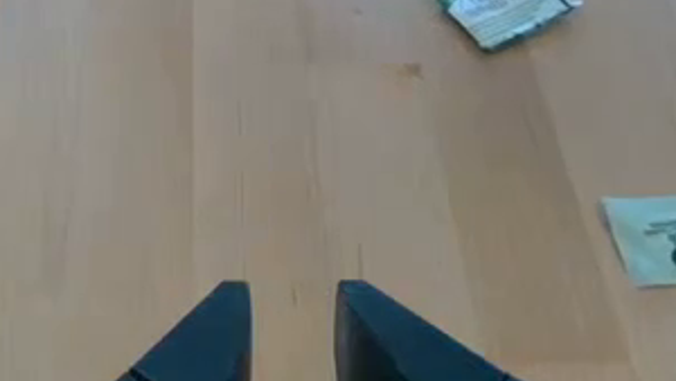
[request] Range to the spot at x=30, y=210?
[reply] 25.2cm
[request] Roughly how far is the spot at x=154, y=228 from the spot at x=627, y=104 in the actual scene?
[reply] 19.3cm
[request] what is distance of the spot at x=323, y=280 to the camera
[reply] 25.3cm
